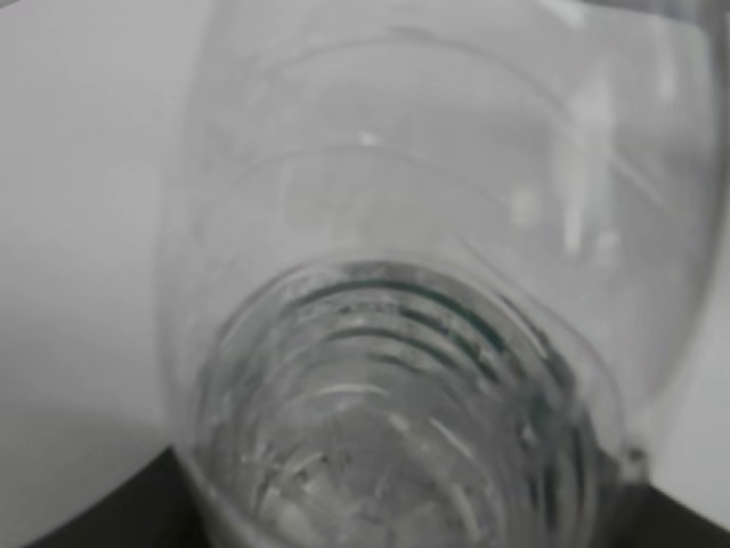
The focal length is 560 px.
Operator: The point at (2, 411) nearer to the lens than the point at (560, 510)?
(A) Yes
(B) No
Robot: (B) No
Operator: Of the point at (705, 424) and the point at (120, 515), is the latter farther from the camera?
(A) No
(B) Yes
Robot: (A) No
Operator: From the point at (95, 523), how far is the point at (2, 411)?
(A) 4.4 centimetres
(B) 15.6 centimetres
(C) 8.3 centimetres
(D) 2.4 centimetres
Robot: (C) 8.3 centimetres
